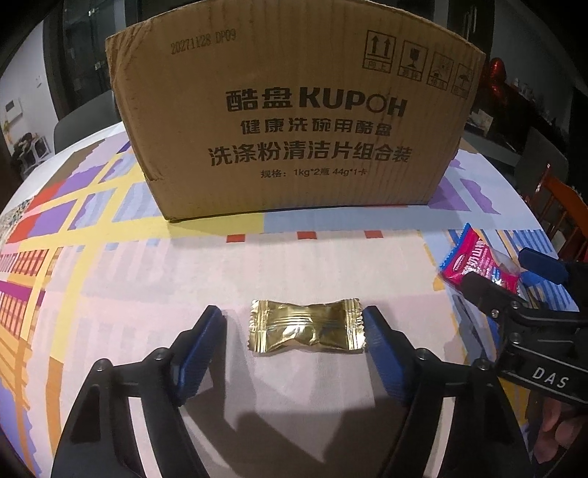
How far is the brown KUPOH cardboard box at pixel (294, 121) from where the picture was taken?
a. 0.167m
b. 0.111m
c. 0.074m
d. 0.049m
b
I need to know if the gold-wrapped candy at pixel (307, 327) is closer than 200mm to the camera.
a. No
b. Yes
b
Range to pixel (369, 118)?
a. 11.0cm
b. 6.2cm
a
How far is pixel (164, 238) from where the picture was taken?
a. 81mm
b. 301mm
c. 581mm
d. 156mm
d
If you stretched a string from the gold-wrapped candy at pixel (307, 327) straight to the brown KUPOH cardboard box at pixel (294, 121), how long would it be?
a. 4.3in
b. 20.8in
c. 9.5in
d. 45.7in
a
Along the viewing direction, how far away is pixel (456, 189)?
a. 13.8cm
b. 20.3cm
b
